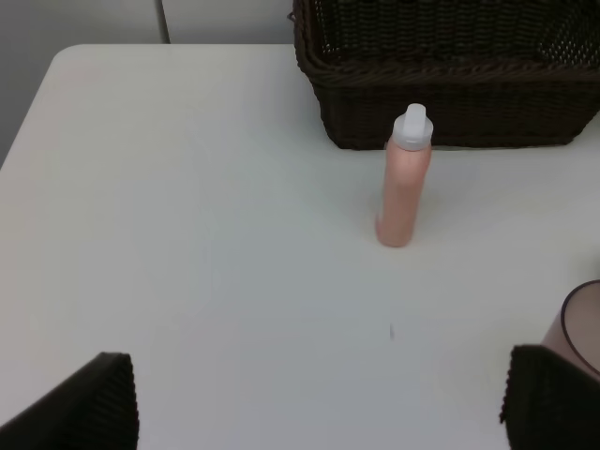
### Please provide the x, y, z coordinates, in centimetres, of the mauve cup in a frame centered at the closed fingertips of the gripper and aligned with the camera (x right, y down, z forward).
(14.8, 2.9, 20.0)

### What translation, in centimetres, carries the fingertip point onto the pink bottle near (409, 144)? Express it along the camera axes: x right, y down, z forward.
(6.8, -8.8, 26.8)

